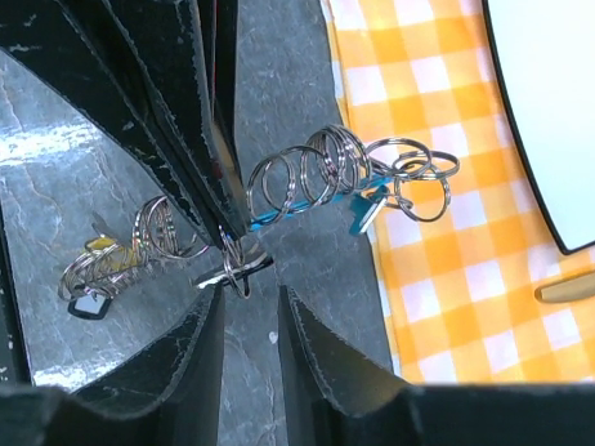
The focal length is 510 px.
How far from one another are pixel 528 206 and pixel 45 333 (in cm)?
33.6

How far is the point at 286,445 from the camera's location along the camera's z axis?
1.056 feet

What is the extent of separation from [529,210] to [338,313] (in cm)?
16.0

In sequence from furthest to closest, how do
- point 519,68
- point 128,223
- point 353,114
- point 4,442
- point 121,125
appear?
point 519,68 > point 353,114 > point 128,223 > point 121,125 > point 4,442

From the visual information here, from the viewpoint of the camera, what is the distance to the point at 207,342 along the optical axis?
0.382ft

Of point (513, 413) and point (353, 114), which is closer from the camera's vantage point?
point (513, 413)

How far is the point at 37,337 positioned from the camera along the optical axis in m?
0.288

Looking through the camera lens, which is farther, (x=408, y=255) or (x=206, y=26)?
(x=408, y=255)

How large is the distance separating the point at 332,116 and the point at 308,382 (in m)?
0.275

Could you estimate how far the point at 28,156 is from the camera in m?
0.294

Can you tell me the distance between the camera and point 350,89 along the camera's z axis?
344mm

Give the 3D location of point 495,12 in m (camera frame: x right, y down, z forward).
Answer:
(0.137, -0.146, 0.361)

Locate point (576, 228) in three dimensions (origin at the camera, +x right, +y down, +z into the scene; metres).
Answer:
(0.193, 0.004, 0.363)

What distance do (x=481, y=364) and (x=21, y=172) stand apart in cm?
32.6

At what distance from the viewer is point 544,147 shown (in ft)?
1.205

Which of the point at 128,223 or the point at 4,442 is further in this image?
the point at 128,223

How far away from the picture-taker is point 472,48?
1.214 ft

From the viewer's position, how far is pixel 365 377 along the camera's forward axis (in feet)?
0.277

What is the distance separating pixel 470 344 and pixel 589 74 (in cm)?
21.4

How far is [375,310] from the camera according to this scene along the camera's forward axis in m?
0.343

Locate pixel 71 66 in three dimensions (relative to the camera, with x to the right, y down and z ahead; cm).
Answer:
(-4.3, -3.0, 9.3)

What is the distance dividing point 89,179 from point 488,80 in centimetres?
28.4

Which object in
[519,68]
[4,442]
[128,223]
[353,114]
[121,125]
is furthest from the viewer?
[519,68]
